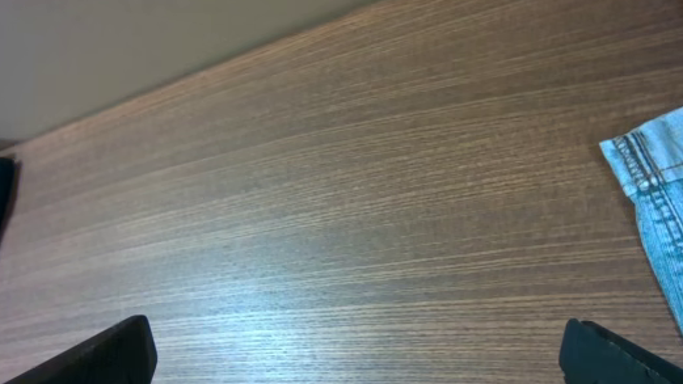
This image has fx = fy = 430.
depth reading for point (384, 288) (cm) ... 26.6
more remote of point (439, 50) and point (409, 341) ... point (439, 50)
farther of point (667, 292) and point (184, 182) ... point (184, 182)
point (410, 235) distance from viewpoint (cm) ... 26.9
